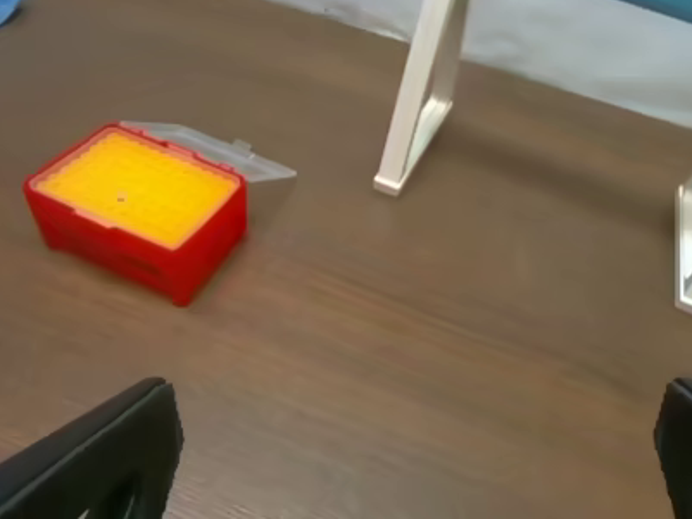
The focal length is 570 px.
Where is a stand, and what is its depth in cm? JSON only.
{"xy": [647, 2], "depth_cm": 40.0}
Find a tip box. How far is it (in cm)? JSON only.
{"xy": [137, 209], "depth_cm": 37.9}
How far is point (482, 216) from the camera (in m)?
0.521
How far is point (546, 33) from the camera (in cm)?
70.0
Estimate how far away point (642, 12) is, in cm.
65.8
